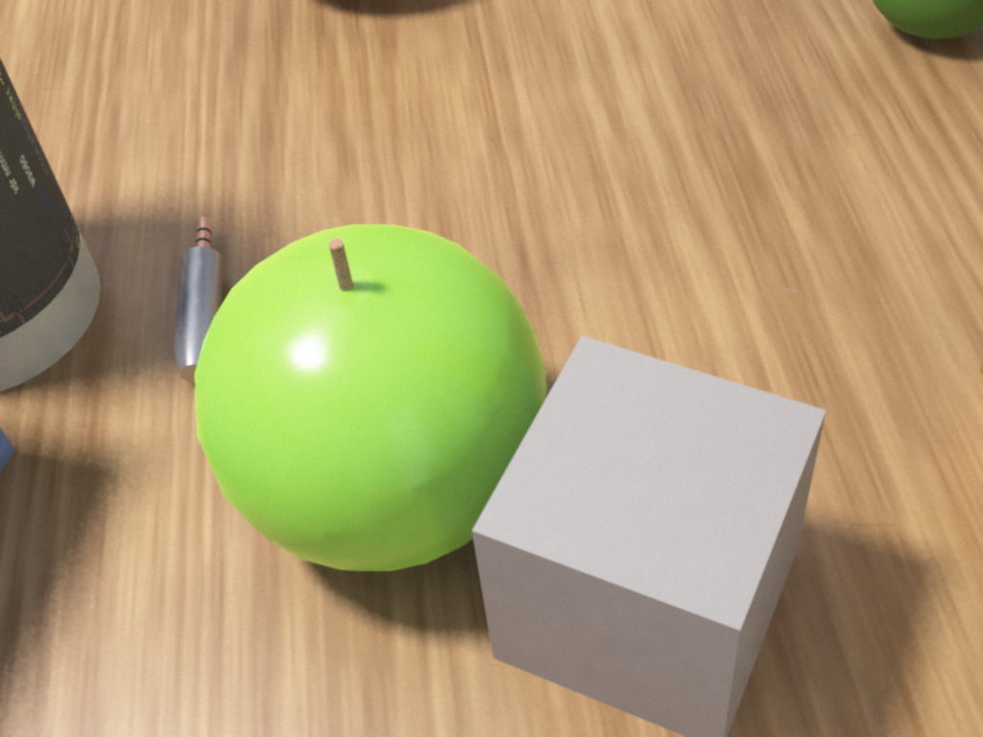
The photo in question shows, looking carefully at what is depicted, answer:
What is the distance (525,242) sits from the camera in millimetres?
299

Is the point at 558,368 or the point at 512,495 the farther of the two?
the point at 558,368

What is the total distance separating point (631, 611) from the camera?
19.3 centimetres

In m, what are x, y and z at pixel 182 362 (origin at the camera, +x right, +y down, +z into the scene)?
(-0.067, -0.001, 0.273)

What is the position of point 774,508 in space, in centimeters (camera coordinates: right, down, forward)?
(4.4, 2.2, 19.5)

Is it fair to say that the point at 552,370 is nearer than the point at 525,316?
No

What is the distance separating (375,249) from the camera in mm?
218

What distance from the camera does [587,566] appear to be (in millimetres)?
191

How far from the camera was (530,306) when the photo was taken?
0.29 meters

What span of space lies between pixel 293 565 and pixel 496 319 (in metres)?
0.07

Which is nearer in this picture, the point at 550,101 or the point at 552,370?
the point at 552,370

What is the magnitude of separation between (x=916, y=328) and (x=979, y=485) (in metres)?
0.04

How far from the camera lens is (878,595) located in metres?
0.23

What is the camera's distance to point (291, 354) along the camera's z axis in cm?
20.6

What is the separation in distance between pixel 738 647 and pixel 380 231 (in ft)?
0.31

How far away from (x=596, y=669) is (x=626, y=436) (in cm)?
4.1

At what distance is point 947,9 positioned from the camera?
0.31 metres

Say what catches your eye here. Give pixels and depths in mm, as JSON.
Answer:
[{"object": "block", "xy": [646, 535], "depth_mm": 194}]
